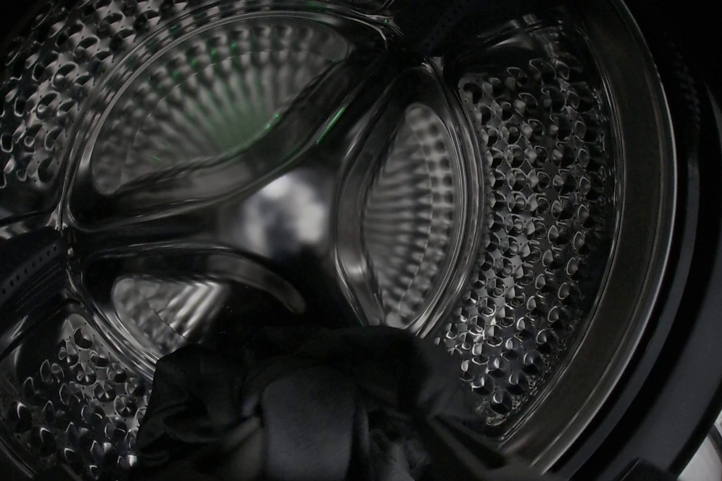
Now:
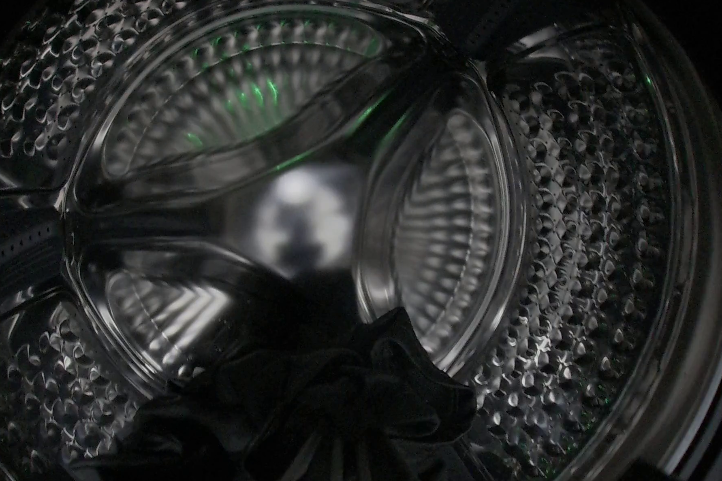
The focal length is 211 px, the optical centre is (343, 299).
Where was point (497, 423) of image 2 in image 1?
[465, 370]
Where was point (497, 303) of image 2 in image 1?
[459, 269]
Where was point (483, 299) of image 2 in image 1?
[448, 267]
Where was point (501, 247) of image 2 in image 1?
[460, 220]
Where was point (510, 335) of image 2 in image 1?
[472, 296]
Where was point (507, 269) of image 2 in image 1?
[466, 240]
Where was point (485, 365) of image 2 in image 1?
[452, 323]
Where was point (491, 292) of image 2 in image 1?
[454, 261]
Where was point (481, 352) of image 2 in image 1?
[449, 312]
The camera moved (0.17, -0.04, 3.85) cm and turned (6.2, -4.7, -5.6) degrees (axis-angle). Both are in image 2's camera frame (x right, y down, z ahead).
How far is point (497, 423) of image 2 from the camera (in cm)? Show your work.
Same point in image 1: (465, 370)
Lens distortion: too large to triangulate
Estimated depth ≈ 16.1 cm
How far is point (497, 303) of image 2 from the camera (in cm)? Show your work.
Same point in image 1: (459, 269)
Lens distortion: too large to triangulate
Estimated depth ≈ 21.5 cm
